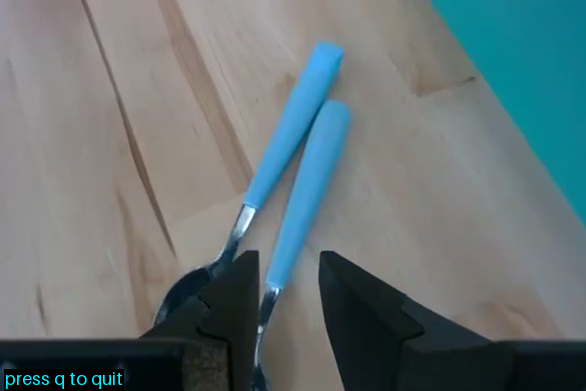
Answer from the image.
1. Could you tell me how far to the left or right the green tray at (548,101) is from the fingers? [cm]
right by 11.0
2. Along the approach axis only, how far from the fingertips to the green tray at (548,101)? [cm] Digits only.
5.6
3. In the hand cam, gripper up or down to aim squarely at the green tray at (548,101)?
up
